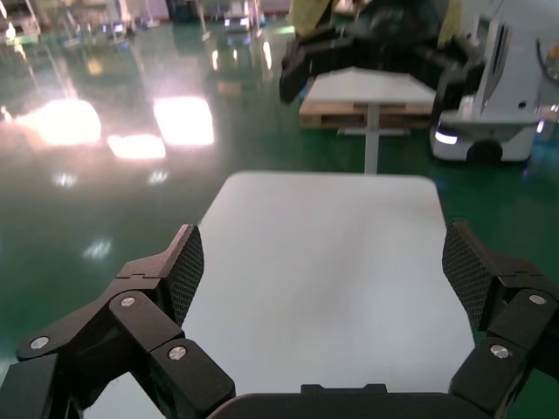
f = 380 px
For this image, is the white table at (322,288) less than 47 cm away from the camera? No
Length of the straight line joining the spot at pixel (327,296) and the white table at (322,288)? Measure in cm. 1.9
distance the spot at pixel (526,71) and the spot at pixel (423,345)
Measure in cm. 101.3
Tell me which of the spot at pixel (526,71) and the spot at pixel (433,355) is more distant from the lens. spot at pixel (526,71)
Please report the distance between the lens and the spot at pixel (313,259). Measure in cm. 74.1
